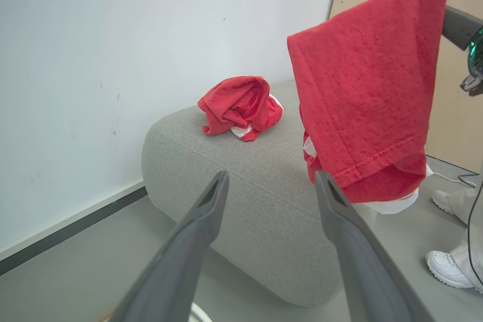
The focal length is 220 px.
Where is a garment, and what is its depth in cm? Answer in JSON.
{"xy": [243, 110], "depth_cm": 44.6}
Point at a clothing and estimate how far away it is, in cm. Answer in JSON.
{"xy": [364, 56], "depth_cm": 22.6}
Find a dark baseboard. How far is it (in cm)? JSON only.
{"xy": [69, 230], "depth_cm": 55.5}
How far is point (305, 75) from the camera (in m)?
0.24
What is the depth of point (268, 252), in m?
0.41
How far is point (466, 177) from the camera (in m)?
1.21
